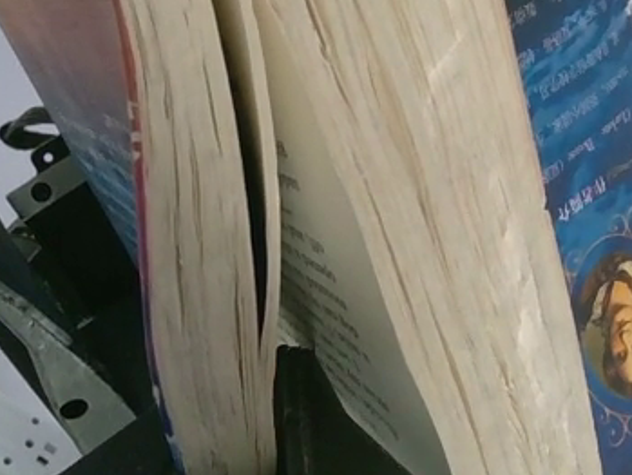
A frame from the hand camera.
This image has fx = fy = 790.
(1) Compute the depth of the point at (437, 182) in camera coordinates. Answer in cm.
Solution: Depth: 11.1 cm.
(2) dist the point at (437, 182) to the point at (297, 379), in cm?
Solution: My estimate is 3.5 cm.
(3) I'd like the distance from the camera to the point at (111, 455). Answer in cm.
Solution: That's 8.9 cm.
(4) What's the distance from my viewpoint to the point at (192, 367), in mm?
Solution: Around 90 mm.
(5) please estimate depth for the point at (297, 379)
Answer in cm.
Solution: Looks like 11.6 cm.
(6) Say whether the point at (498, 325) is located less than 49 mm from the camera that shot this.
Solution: no
